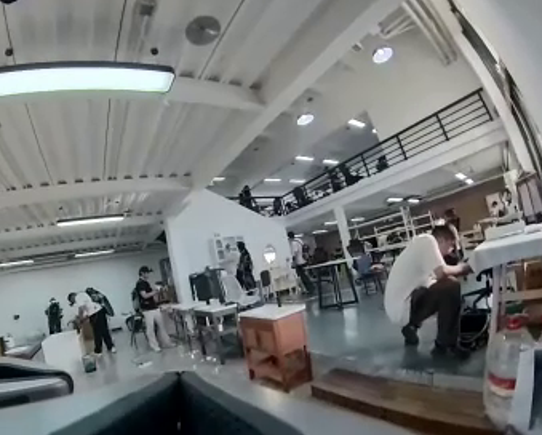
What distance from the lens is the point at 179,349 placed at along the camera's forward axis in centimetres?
368.2

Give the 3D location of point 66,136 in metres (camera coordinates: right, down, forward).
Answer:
(-1.944, -0.917, 1.807)

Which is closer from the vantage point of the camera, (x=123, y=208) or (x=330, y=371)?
(x=330, y=371)

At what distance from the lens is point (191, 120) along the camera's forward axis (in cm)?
248.0

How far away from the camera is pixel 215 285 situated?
4.263 metres

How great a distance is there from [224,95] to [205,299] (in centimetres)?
347.7

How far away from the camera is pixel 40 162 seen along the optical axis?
1.918 metres

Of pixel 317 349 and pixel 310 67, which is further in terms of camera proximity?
pixel 317 349

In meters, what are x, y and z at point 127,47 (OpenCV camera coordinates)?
(-0.901, -1.276, 1.366)

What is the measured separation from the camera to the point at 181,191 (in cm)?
373.6

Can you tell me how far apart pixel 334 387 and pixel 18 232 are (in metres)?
5.510

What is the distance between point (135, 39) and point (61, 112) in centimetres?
95.8

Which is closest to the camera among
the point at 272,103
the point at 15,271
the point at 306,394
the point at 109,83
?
the point at 109,83

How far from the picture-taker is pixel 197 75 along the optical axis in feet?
6.331

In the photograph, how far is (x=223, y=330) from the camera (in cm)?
309.8

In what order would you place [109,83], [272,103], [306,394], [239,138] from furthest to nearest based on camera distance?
1. [239,138]
2. [272,103]
3. [306,394]
4. [109,83]

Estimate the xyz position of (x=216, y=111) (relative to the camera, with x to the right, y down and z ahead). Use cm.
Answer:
(-51.8, -114.5, 248.7)

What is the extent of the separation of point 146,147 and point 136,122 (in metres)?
0.520

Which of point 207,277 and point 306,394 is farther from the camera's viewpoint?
point 207,277

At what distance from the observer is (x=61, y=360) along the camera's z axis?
94.80 inches

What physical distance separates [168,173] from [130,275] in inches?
119.59

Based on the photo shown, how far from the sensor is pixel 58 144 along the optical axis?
1.842 m

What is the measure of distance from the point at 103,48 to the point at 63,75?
45.3 centimetres
